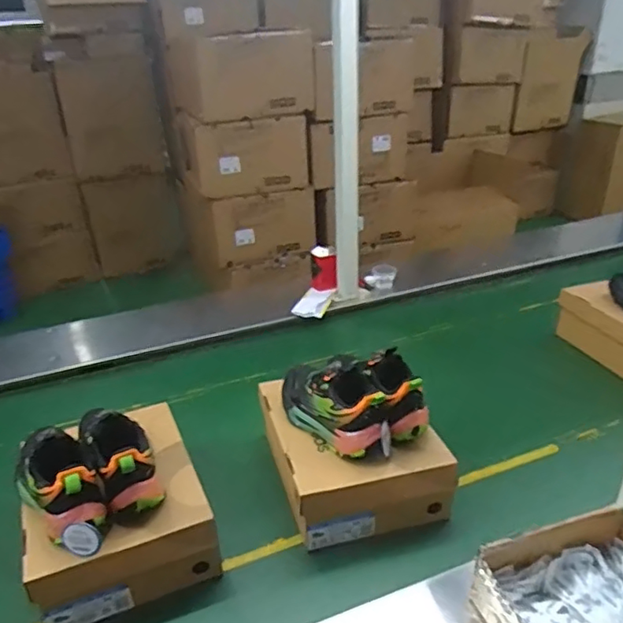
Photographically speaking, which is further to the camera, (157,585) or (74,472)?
(157,585)

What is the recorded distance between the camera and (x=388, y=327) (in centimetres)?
147.1

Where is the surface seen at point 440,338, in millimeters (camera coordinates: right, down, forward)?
(319, 67, 1436)

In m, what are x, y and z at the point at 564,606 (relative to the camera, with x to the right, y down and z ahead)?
(0.307, 0.359, 0.690)

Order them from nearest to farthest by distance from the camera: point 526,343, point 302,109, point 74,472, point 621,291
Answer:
point 74,472, point 621,291, point 526,343, point 302,109

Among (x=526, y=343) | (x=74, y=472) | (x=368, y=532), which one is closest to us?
(x=74, y=472)

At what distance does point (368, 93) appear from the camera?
2800 millimetres

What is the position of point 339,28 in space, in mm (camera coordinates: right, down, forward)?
(60, -624, 1321)

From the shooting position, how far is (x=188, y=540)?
74.4 cm

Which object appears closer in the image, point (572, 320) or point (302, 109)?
point (572, 320)

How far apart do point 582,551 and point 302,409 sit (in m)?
0.427

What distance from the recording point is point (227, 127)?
2.590 meters

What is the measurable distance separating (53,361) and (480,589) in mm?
1097

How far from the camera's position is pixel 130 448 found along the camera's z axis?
724 millimetres

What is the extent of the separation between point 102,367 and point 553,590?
1031mm

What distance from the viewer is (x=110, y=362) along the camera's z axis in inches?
52.72

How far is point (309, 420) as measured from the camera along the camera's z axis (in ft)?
2.929

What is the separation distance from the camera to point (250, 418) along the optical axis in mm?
1194

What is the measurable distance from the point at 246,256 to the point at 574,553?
7.312 feet

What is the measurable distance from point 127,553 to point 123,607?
0.323 feet

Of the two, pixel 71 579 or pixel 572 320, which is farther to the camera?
pixel 572 320

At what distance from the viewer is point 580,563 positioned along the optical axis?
727 millimetres

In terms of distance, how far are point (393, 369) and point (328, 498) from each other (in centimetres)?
21.1
